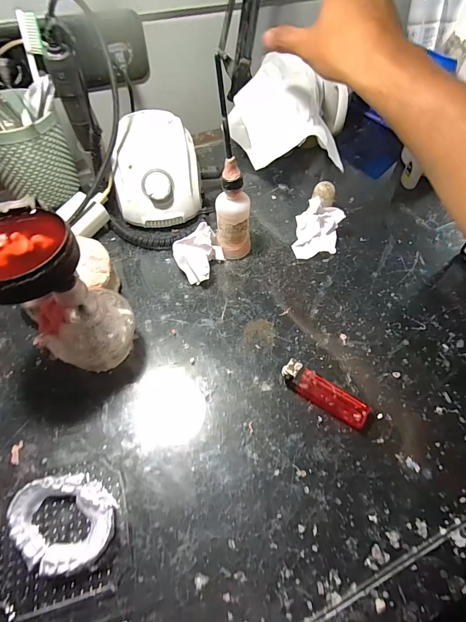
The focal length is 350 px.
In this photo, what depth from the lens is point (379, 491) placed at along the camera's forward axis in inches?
10.94

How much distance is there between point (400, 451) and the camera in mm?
296

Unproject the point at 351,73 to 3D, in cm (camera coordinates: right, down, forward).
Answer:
(10.1, -20.2, 29.3)

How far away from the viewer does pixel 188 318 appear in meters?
0.367

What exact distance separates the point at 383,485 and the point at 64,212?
16.48 inches

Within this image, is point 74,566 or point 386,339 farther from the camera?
point 386,339

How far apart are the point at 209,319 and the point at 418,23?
606 millimetres

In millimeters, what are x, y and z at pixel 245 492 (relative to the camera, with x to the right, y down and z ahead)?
(10, 144, 276)

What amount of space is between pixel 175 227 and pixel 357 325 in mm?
250

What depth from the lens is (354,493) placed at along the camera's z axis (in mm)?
277

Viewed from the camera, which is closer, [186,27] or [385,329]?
[385,329]

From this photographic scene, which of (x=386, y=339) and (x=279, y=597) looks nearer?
(x=279, y=597)

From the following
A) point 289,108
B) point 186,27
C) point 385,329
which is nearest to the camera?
point 385,329

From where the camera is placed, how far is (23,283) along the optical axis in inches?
8.59

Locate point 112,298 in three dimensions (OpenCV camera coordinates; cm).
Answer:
(-10.8, -1.1, 30.8)

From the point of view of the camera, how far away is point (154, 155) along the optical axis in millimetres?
408

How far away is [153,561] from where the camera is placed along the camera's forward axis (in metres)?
0.247

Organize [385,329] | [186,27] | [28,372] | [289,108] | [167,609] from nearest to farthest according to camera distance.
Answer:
1. [167,609]
2. [28,372]
3. [385,329]
4. [289,108]
5. [186,27]

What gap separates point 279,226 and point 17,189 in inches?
12.81

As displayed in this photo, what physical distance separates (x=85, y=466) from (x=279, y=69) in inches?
19.94

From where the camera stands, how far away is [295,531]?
26.2 cm

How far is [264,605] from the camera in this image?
0.237 meters

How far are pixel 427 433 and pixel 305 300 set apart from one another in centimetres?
16.9
